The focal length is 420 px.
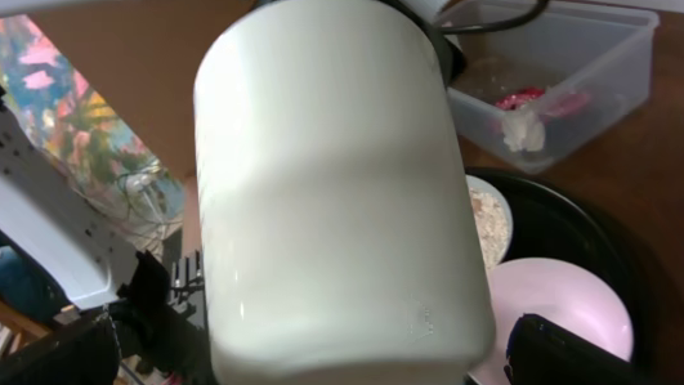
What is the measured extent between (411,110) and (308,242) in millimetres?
41

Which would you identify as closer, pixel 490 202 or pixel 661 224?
pixel 661 224

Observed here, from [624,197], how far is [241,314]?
443 mm

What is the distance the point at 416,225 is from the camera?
8.6 centimetres

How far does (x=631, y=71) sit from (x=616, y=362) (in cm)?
47.7

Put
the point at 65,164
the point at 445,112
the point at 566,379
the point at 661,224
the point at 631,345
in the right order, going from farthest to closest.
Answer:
the point at 65,164
the point at 661,224
the point at 631,345
the point at 445,112
the point at 566,379

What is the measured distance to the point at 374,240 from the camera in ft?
0.271

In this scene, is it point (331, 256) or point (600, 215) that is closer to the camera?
point (331, 256)

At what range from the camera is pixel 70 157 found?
2557mm

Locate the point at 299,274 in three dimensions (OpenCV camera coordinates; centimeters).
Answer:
(-0.8, 1.6, 8.2)

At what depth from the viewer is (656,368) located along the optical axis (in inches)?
12.28

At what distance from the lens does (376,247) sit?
0.082 m

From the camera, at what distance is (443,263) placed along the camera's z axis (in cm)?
8.4

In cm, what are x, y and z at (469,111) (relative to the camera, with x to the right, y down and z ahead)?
(15.0, -9.6, 50.2)

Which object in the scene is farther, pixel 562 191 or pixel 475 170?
pixel 475 170

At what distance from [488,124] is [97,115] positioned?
2.650 metres

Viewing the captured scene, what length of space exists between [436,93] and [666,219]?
1.250 feet

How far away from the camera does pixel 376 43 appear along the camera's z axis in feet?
0.347

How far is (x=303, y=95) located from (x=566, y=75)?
0.599 m

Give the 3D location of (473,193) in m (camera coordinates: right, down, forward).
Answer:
(0.149, 0.001, 0.488)

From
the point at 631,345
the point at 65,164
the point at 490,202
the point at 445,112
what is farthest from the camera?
the point at 65,164

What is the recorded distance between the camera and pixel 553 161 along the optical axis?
0.485 m

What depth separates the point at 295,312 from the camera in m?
0.079
